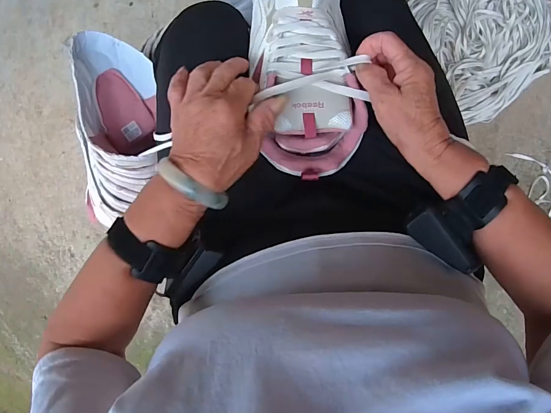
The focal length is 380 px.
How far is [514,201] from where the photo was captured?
25.7 cm

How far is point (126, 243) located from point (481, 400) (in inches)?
10.74

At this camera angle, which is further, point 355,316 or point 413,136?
point 413,136

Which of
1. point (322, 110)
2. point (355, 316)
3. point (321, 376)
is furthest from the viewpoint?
point (322, 110)

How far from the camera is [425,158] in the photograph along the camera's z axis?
0.29m

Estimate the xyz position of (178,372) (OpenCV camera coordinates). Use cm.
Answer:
(-5.5, 9.7, 19.9)

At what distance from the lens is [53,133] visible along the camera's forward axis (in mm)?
814

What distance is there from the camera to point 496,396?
0.531 ft

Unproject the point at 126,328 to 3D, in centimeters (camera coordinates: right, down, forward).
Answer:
(-12.7, 10.6, 29.4)

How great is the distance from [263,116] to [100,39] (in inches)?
14.39

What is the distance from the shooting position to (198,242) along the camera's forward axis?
0.33 meters

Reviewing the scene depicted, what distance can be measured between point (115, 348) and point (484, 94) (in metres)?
0.76

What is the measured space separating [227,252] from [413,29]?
334 mm

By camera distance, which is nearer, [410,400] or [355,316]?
[410,400]

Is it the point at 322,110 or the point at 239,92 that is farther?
the point at 322,110

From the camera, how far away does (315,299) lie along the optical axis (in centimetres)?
24.7

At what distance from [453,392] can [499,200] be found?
0.523ft

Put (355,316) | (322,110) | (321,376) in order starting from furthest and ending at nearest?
(322,110), (355,316), (321,376)

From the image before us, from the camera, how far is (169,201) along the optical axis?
0.933ft

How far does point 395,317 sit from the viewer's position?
21.9cm

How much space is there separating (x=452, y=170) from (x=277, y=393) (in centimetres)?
20.9

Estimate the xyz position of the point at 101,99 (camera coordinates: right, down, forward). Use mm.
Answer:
(-267, -166, 522)

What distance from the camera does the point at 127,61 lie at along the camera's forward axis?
536 mm
